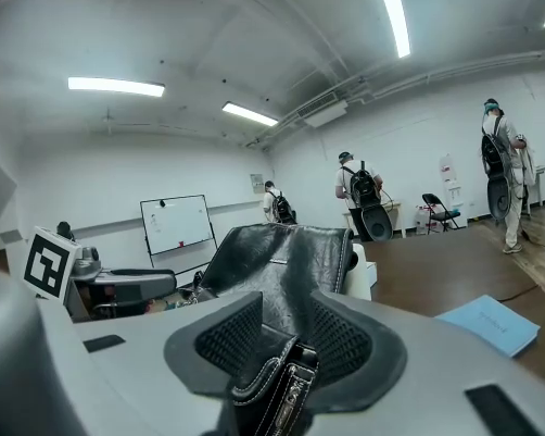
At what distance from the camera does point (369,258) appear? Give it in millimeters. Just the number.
673

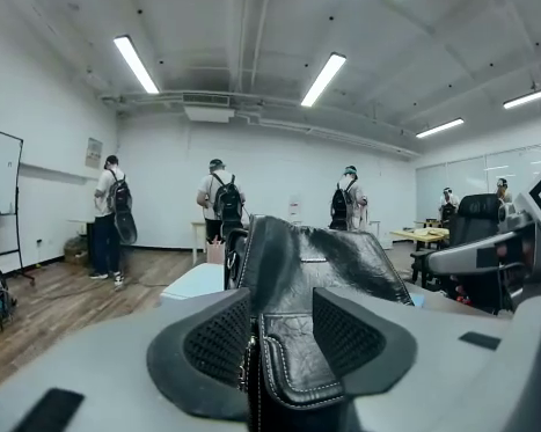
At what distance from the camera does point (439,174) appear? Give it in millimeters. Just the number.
3734

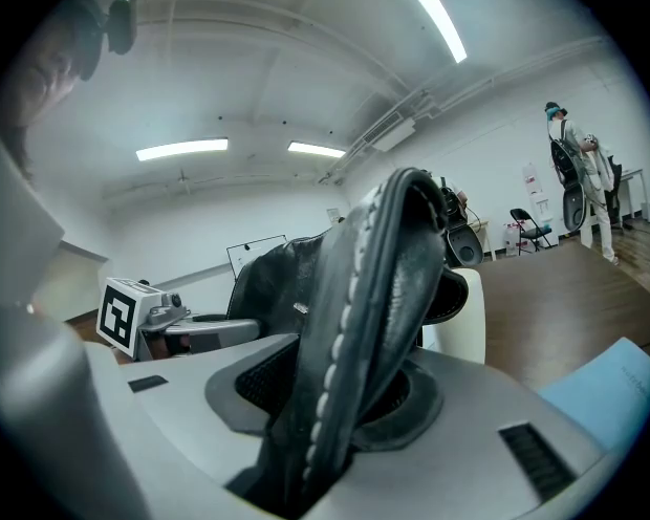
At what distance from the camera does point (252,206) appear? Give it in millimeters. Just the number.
3248

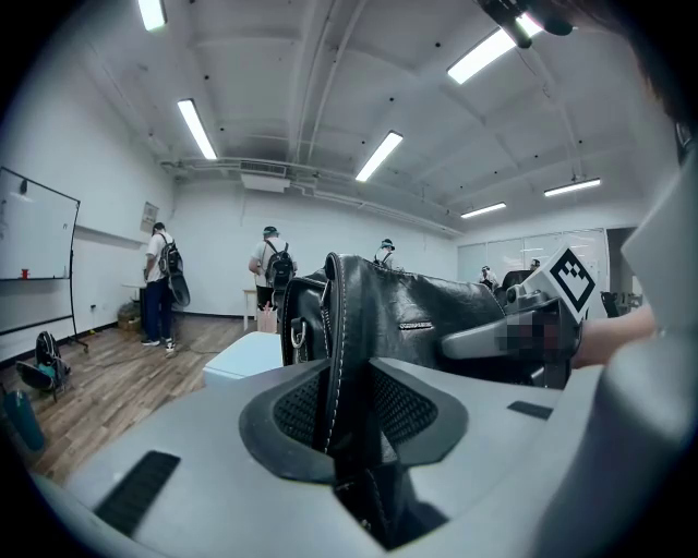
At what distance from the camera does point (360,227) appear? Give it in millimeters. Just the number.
4238

